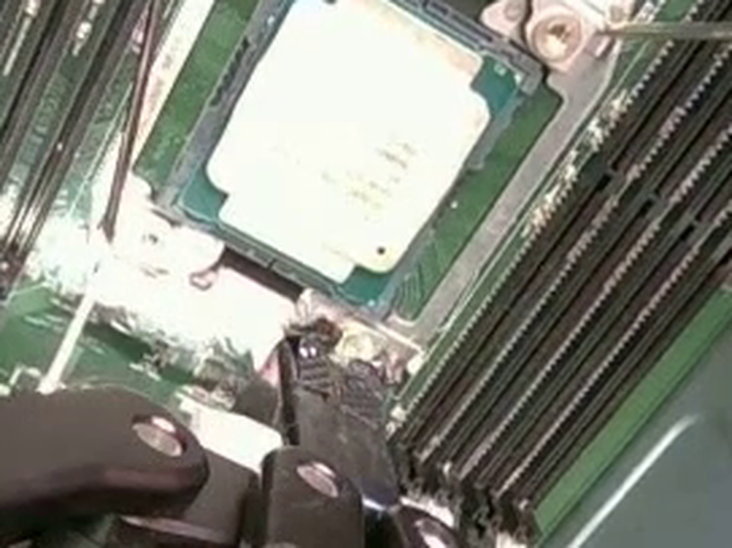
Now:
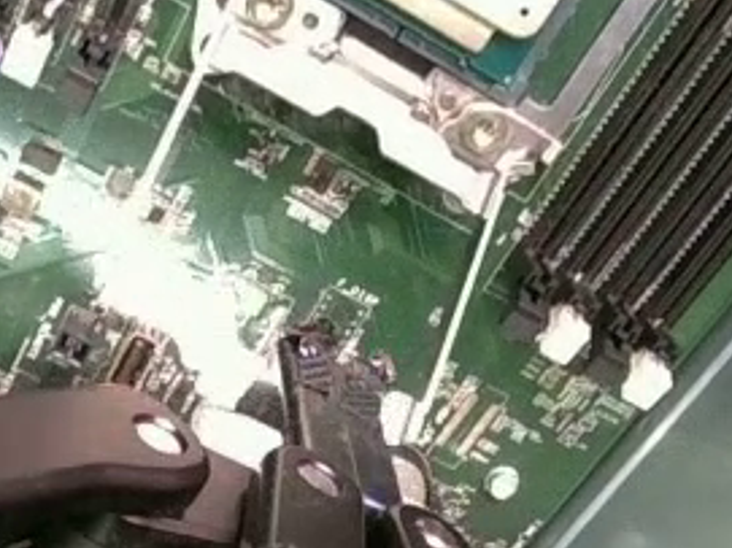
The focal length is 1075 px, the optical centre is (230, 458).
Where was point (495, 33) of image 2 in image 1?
[357, 267]
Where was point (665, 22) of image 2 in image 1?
[515, 251]
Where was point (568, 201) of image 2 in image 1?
[434, 402]
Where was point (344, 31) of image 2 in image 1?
[221, 262]
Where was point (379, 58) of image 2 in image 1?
[253, 285]
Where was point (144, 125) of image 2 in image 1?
[47, 331]
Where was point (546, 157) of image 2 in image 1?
[412, 366]
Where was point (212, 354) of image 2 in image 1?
hidden
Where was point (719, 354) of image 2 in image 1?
[580, 531]
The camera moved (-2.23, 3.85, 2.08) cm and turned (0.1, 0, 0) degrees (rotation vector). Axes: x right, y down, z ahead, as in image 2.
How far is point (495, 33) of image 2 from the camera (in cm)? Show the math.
In image 1: (357, 267)
Lens distortion: small
Without the rotation = (357, 267) rotated by (-0.1, 0, 0) degrees = (357, 269)
Disparity in y = 269 − 33 = 236 px
Pixels from centre = 269 − 458 = -189 px
Depth = (focal length × move down − pixels from centre × move ahead) ÷ disparity = (1075 × 3.85 − (-189) × 2.08) ÷ 236 = (4138.75 − (-393.12)) ÷ 236 = 4531.87 ÷ 236 = 19.2 cm
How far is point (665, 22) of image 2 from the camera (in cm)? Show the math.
In image 1: (515, 251)
Lens distortion: small
Without the rotation = (515, 251) rotated by (-0.1, 0, 0) degrees = (515, 253)
Disparity in y = 253 − 22 = 231 px
Pixels from centre = 253 − 458 = -205 px
Depth = (focal length × move down − pixels from centre × move ahead) ÷ disparity = (1075 × 3.85 − (-205) × 2.08) ÷ 231 = (4138.75 − (-426.4)) ÷ 231 = 4565.15 ÷ 231 = 19.8 cm
